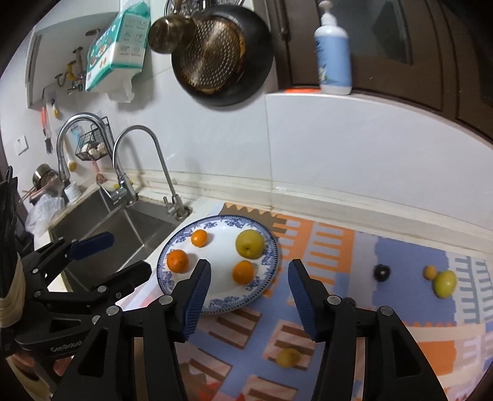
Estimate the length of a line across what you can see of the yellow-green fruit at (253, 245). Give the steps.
Actual size ≈ 5.1 cm
Edge pixels: (235, 239), (265, 249)
Apparent size = √((265 - 235)² + (249 - 239)²) = 32 px
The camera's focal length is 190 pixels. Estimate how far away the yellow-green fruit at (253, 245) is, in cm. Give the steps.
Distance = focal length · actual size / apparent size = 190 · 5.1 / 32 = 30.3 cm
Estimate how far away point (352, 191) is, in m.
0.340
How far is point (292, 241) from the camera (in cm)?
34.6
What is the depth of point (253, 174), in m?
0.425
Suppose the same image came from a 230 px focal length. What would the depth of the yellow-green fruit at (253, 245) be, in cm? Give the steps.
Distance = focal length · actual size / apparent size = 230 · 5.1 / 32 = 36.7 cm
